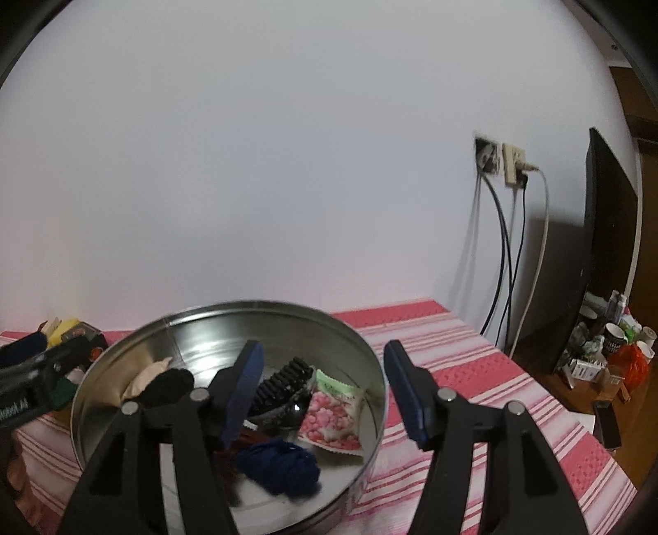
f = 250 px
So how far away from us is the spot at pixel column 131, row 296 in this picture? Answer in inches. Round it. It's roughly 12 inches from the lens.
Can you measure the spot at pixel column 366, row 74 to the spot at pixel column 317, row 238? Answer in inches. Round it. About 11 inches apart.
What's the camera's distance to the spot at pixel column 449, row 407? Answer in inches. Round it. I'd say 3 inches.
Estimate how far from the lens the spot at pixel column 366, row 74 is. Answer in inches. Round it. 11 inches or so.
